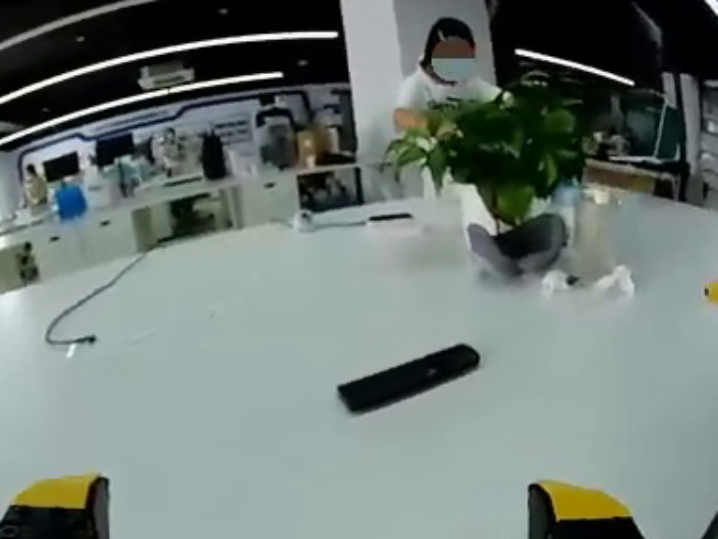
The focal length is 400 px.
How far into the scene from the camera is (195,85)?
4725 mm

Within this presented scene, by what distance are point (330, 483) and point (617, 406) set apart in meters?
0.271

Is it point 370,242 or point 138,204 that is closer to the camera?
point 370,242

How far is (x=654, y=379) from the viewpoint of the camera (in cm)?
32.3

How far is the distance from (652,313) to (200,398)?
1.932 feet

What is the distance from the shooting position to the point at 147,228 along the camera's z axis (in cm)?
287.1

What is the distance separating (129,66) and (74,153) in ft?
4.632

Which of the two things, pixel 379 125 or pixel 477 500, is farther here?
pixel 379 125

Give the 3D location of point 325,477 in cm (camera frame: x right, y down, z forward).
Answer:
(-2.4, 16.2, 27.9)

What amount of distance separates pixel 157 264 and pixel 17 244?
2.221 meters

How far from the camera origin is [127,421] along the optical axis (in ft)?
1.134

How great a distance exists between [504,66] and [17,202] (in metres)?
5.951

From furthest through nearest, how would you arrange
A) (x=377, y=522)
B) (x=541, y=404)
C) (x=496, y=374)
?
(x=496, y=374) > (x=541, y=404) > (x=377, y=522)

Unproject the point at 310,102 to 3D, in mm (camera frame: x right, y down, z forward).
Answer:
(-666, -2399, 5345)

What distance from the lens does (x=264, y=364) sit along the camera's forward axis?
0.443 meters

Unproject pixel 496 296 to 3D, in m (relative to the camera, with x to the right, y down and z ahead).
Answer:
(0.201, 0.038, 0.556)

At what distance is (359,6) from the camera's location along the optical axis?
302.3 centimetres

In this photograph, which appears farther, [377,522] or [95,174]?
[95,174]

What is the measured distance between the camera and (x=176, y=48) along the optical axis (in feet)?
12.775

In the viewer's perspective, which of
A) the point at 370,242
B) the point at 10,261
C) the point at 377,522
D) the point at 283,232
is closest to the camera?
the point at 377,522

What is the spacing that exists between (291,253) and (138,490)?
0.640 meters

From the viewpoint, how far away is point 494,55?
3.077 metres

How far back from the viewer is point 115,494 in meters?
0.250
